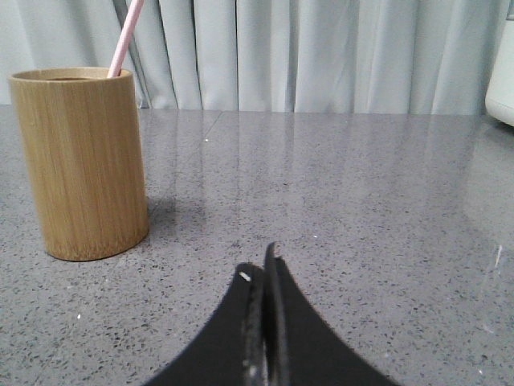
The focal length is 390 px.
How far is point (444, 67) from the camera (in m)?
0.711
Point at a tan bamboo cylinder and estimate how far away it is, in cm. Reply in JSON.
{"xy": [77, 114], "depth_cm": 25.4}
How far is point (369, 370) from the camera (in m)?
0.064
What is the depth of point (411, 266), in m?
0.290
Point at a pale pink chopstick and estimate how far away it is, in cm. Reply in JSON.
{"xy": [120, 51], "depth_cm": 30.4}
